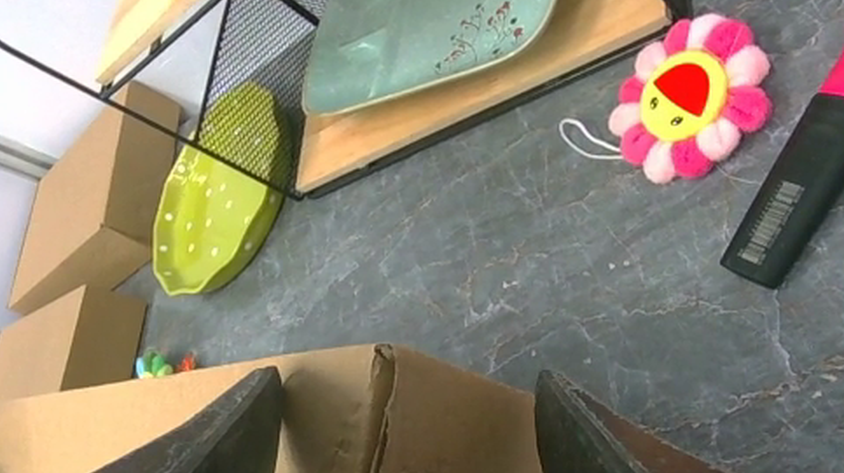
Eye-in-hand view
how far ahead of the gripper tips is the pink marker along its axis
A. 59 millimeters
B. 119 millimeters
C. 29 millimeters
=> B
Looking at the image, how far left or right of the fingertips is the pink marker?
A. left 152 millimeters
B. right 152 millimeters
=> B
